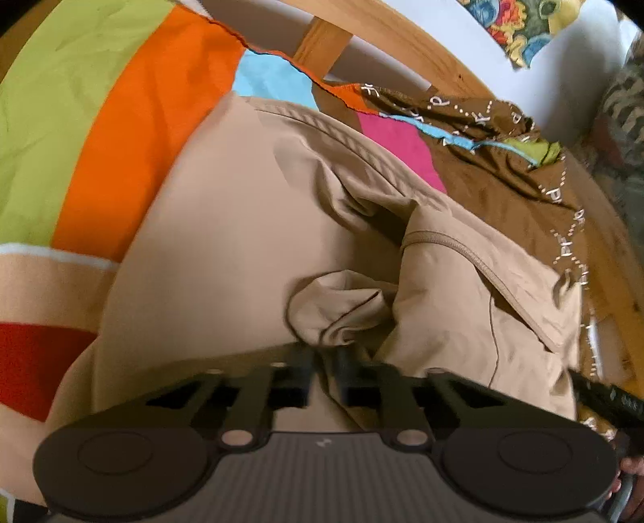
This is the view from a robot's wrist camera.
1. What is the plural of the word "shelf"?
Shelves
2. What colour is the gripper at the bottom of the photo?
Black and dark grey
3. between the surface at <356, 44> and the surface at <195, 84> which is further from camera
Format: JSON
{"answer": "surface at <356, 44>"}
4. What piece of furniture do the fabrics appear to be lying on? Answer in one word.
Bed
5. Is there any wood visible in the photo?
Yes, there is a wooden frame behind the fabrics.
6. How far away does the pale wooden bed rail seen at <402, 36> sit from the point where this was shot? (in cm) Format: JSON
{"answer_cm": 25.4}
